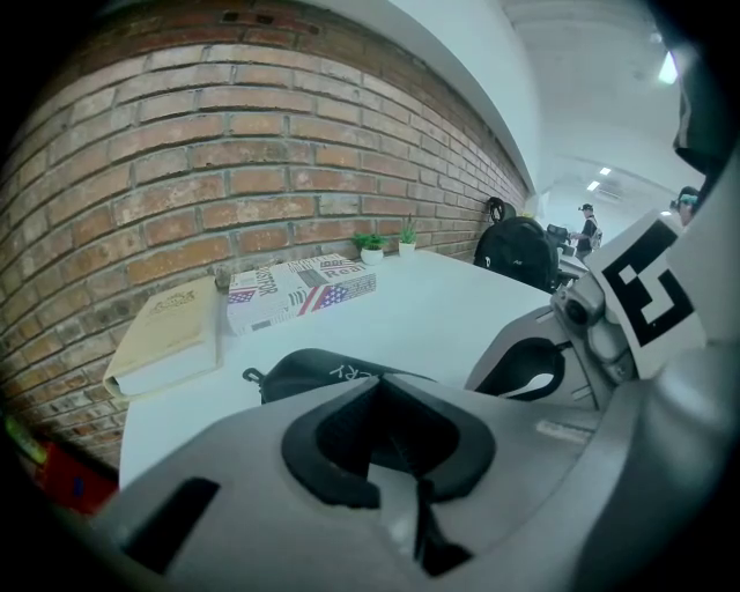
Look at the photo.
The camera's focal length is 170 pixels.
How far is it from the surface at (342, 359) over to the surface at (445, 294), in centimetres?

27.8 centimetres

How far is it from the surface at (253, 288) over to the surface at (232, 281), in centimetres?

6.9 centimetres

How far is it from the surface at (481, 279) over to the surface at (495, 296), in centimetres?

9.6 centimetres

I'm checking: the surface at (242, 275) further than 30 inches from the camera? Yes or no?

no

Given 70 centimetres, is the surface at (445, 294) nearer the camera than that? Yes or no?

yes

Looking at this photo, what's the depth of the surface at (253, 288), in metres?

0.258 metres

